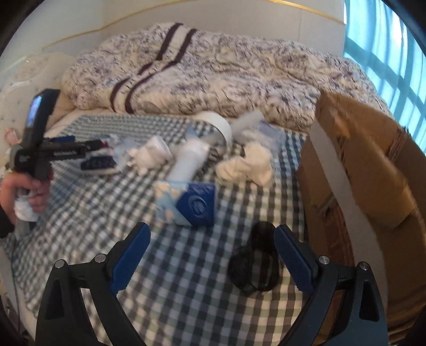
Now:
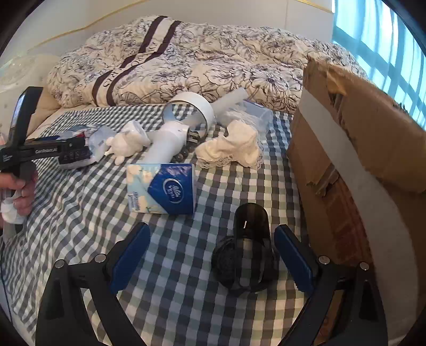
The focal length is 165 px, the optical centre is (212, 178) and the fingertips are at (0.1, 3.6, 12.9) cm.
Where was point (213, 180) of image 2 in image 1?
[231, 197]
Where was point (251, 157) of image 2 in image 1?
[264, 178]
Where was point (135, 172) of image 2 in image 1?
[164, 189]
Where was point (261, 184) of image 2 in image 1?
[272, 201]
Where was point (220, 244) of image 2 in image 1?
[236, 253]
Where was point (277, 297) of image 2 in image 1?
[280, 299]
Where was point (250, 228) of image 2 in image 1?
[261, 240]
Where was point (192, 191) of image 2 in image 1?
[214, 207]
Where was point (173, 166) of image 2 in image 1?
[198, 186]
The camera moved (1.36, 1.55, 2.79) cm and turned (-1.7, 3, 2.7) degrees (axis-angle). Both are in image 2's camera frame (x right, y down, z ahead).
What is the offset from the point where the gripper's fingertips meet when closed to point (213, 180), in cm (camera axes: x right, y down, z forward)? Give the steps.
In image 1: (231, 197)
Lens distortion: small
Corrected for the turn = (231, 197) rotated by (1.7, -3, -2.7) degrees = (223, 191)
Disparity in y = 191 - 180 = 11 px
Pixels from centre = 191 - 178 = 13 px
Depth = (focal length * move down - pixels from centre * move ahead) / disparity = (165 * 1.55 - 13 * 2.79) / 11 = (255.75 - 36.27) / 11 = 219.48 / 11 = 20.0 cm
Right of the camera = (x - centre x) * depth / focal length = (213 - 212) * 20.0 / 165 = 0.1 cm
Down from the camera = (y - centre y) * depth / focal length = (180 - 178) * 20.0 / 165 = 0.2 cm
Offset = (right, down, depth) - fingertips = (0.1, 0.2, 20.0) - (0.1, 3.6, 12.9) = (0.0, -3.4, 7.1) cm
Would closing now pinch that exact spot? no
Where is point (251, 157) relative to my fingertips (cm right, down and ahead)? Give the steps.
In image 1: (264, 178)
Lens distortion: small
Corrected for the turn = (264, 178) rotated by (1.7, -3, -2.7) degrees = (255, 171)
Disparity in y = 171 - 157 = 14 px
Pixels from centre = 171 - 178 = -7 px
Depth = (focal length * move down - pixels from centre * move ahead) / disparity = (165 * 1.55 - (-7) * 2.79) / 14 = (255.75 - (-19.53)) / 14 = 275.28 / 14 = 19.7 cm
Right of the camera = (x - centre x) * depth / focal length = (251 - 212) * 19.7 / 165 = 4.7 cm
Down from the camera = (y - centre y) * depth / focal length = (157 - 178) * 19.7 / 165 = -2.5 cm
Offset = (right, down, depth) - fingertips = (4.7, -2.5, 19.7) - (0.1, 3.6, 12.9) = (4.6, -6.1, 6.8) cm
Would closing now pinch that exact spot? no
